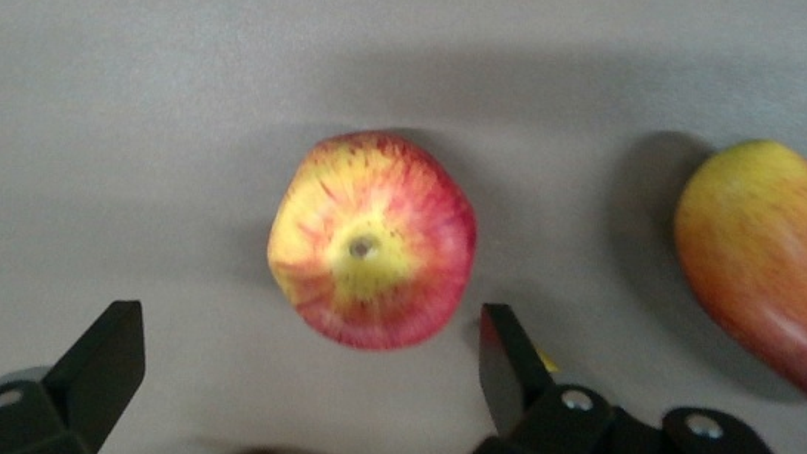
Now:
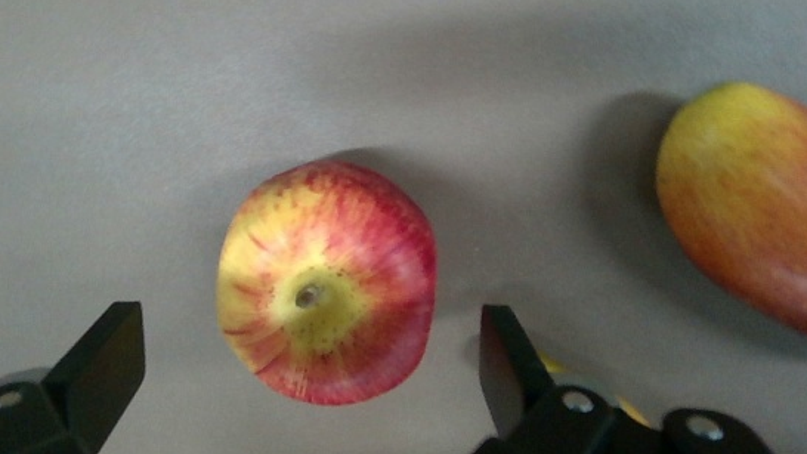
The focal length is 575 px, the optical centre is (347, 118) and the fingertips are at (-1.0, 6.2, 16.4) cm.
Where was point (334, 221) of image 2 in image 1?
[400, 186]
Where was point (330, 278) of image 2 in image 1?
[382, 236]
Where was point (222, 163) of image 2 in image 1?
[279, 115]
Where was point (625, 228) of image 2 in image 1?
[636, 250]
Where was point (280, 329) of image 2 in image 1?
[329, 271]
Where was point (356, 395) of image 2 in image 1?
[384, 344]
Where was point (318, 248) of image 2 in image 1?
[380, 207]
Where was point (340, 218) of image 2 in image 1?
[405, 184]
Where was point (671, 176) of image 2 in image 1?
[694, 211]
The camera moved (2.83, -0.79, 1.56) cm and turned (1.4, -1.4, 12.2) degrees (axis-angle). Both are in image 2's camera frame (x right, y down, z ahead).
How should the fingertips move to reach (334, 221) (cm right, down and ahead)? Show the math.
Same point in image 1: (400, 186)
Lens distortion: small
With the camera's turn undone = (400, 186) rotated by (-1.4, 1.4, -12.2) degrees = (429, 186)
Shift in x = 429 - 334 = 95 px
Pixels from centre = 429 - 347 = 82 px
Depth = (focal length * move right - pixels from centre * move ahead) / shift = (575 * 2.83 - 82 * 1.56) / 95 = (1627.25 - 127.92) / 95 = 1499.33 / 95 = 15.8 cm
Right of the camera = (x - centre x) * depth / focal length = (334 - 347) * 15.8 / 575 = -0.4 cm
Down from the camera = (y - centre y) * depth / focal length = (221 - 118) * 15.8 / 575 = 2.8 cm
From the fingertips = (right, down, depth) - fingertips = (-0.4, 2.8, 15.8) - (-1.0, 6.2, 16.4) = (0.6, -3.4, -0.6) cm
Between the fingers? no
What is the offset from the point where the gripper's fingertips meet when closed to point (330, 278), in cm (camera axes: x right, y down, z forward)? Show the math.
Same point in image 1: (382, 236)
Lens distortion: small
With the camera's turn undone = (382, 236) rotated by (-1.4, 1.4, -12.2) degrees = (422, 239)
Shift in x = 422 - 330 = 92 px
Pixels from centre = 422 - 347 = 75 px
Depth = (focal length * move right - pixels from centre * move ahead) / shift = (575 * 2.83 - 75 * 1.56) / 92 = (1627.25 - 117) / 92 = 1510.25 / 92 = 16.4 cm
Right of the camera = (x - centre x) * depth / focal length = (330 - 347) * 16.4 / 575 = -0.5 cm
Down from the camera = (y - centre y) * depth / focal length = (278 - 118) * 16.4 / 575 = 4.6 cm
From the fingertips = (right, down, depth) - fingertips = (-0.5, 4.6, 16.4) - (-1.0, 6.2, 16.4) = (0.5, -1.6, 0.0) cm
Between the fingers? maybe
